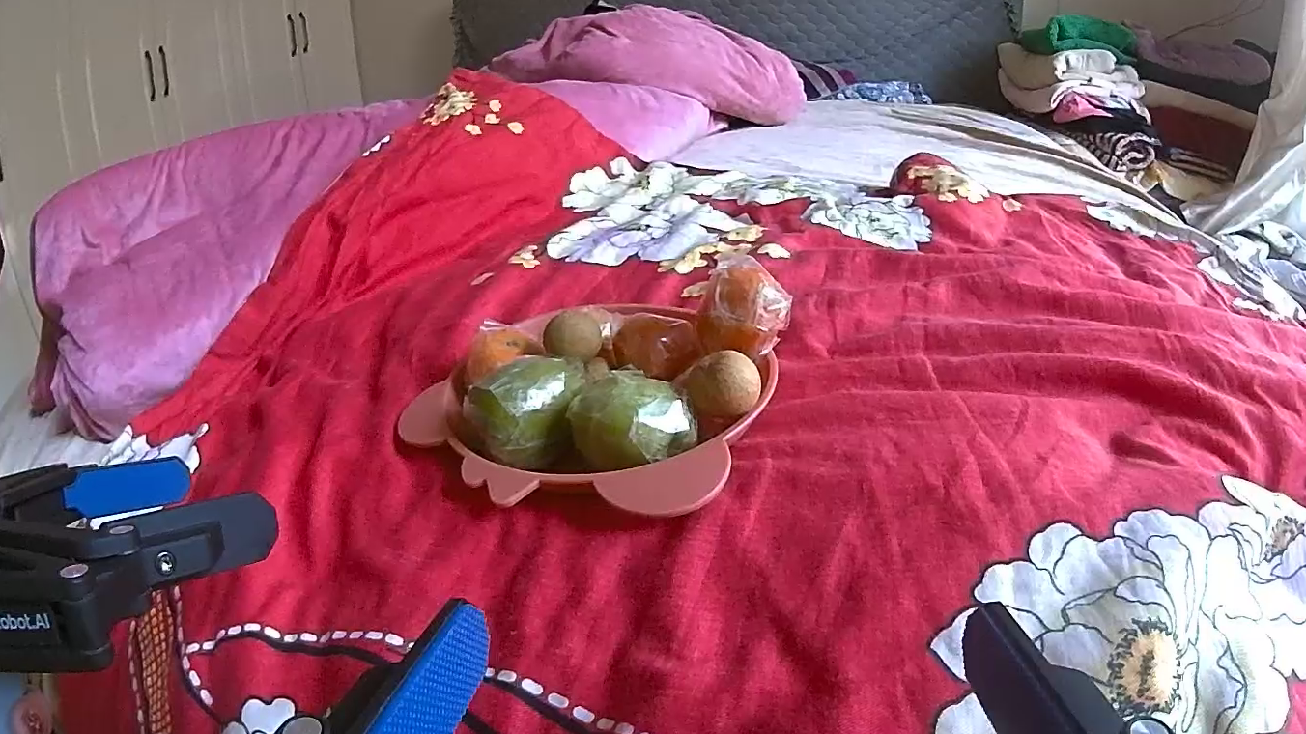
<question>where is the green fruit located at (632, 419) relative to the pink bowl located at (680, 484) in camera left/right, up/down, forward/back terms?</question>
<answer>left by 1.8 cm, up by 2.2 cm, forward by 1.1 cm</answer>
<question>With the gripper camera view in mind, would the green fruit located at (632, 419) be wider than 6.6 cm?</question>
<answer>no</answer>
